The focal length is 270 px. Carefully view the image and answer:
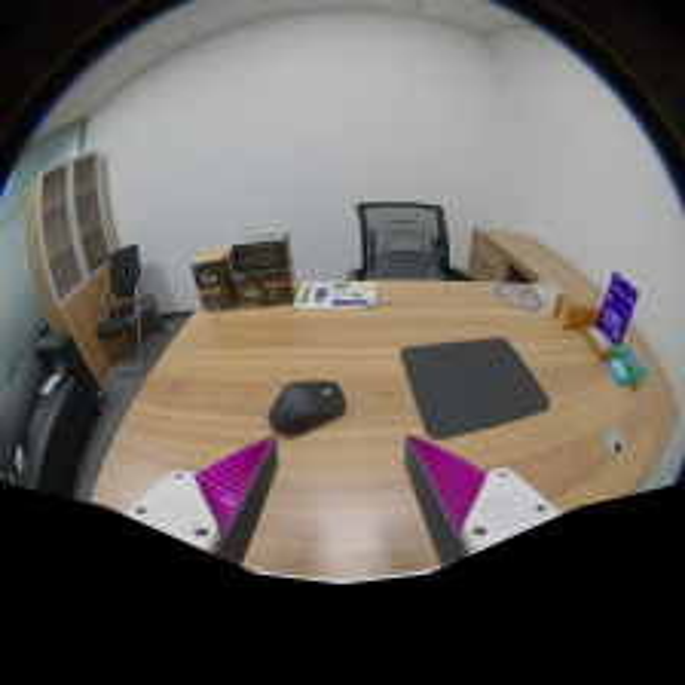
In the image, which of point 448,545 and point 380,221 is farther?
point 380,221

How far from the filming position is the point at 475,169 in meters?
1.369

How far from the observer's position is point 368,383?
44.2 cm

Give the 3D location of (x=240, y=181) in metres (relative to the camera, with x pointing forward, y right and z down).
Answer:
(1.486, -0.700, -1.084)

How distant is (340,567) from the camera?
0.212 metres

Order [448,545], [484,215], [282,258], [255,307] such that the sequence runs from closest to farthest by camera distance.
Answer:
[448,545], [282,258], [255,307], [484,215]

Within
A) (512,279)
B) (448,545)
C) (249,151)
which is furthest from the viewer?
(249,151)

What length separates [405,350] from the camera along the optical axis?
50.2cm

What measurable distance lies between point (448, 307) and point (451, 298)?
5.4 centimetres

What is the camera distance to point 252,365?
48.8 centimetres

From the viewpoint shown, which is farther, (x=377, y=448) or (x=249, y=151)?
(x=249, y=151)

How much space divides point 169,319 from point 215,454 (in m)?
2.335

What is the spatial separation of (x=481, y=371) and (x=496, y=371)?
0.033 metres

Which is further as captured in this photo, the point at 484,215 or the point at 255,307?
the point at 484,215

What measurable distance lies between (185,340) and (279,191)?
1.399 metres

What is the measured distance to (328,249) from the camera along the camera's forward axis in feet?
5.876

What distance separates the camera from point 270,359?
500 mm

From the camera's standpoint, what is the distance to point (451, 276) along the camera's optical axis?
1.204m

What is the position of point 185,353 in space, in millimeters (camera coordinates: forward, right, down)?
(527, -355, 27)

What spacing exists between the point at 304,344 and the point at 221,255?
0.312 meters

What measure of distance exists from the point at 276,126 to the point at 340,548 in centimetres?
196.3

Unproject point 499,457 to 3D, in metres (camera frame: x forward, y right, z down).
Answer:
(0.306, 0.224, 0.165)

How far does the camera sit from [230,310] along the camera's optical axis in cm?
65.8
